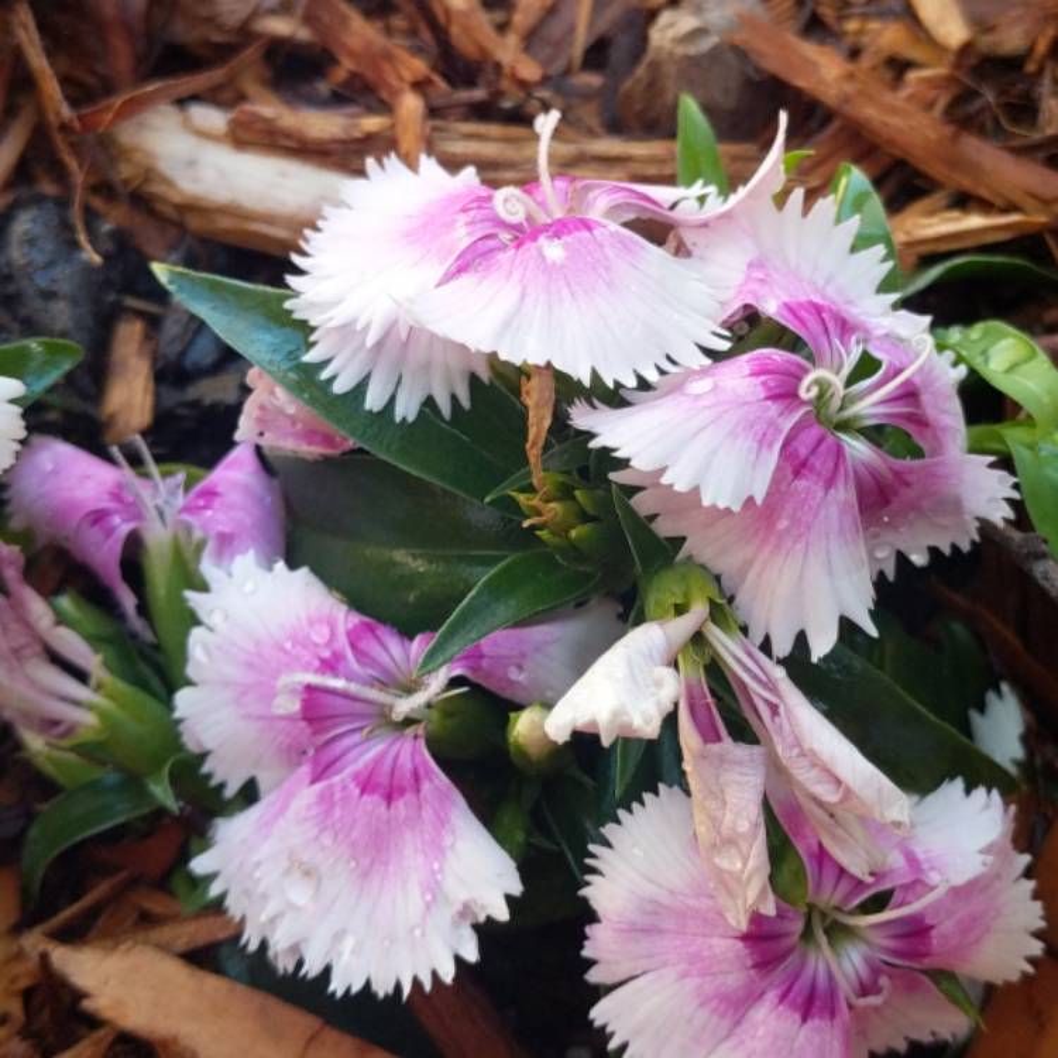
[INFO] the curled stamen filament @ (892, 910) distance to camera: 6.7in.
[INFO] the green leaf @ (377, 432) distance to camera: 7.3in.
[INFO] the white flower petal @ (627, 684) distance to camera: 5.9in.
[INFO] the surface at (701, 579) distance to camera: 6.5in.
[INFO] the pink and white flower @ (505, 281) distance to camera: 6.4in.
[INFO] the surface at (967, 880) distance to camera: 6.7in.
